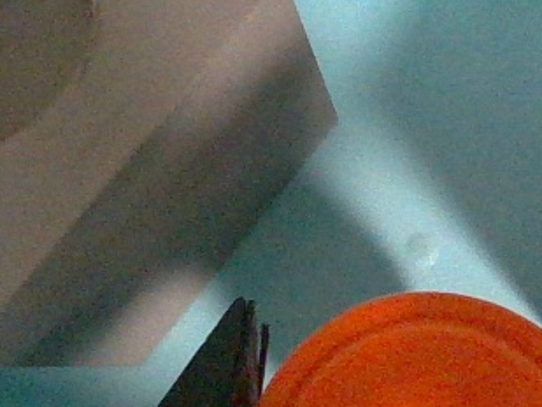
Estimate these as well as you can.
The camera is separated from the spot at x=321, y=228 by 19.8 centimeters.
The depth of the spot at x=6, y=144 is 13.3 centimeters.
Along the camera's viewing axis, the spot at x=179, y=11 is 13.3 centimeters out.
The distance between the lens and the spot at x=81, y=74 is 13.2 centimeters.
